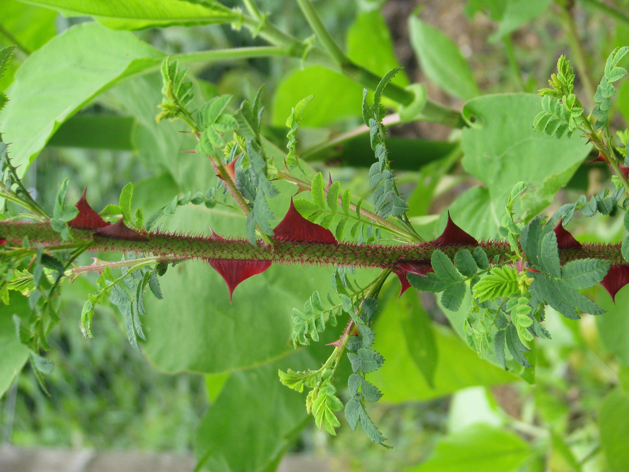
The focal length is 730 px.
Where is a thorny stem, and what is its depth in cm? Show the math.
Position in the image: (123, 264)
Endpoints: (63, 273), (188, 258)
Apparent size = sqrt((188 - 63)^2 + (273 - 258)^2) = 126 px
True size: about 3.8 cm
Distance = focal length * true size / apparent size = 730 * 3.8 / 126 = 22.0 cm
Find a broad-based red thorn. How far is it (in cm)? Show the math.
Position in the image: (300, 229)
Endpoints: (278, 223), (336, 238)
Apparent size = sqrt((336 - 278)^2 + (238 - 223)^2) = 60 px
True size: about 1.8 cm
Distance = focal length * true size / apparent size = 730 * 1.8 / 60 = 21.9 cm
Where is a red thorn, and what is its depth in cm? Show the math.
Position in the image: (237, 270)
Endpoints: (216, 271), (270, 265)
Apparent size = sqrt((270 - 216)^2 + (271 - 265)^2) = 54 px
True size: about 1.6 cm
Distance = focal length * true size / apparent size = 730 * 1.6 / 54 = 21.6 cm
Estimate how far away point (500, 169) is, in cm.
31.0
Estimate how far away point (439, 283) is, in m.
0.21
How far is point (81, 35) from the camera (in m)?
0.32
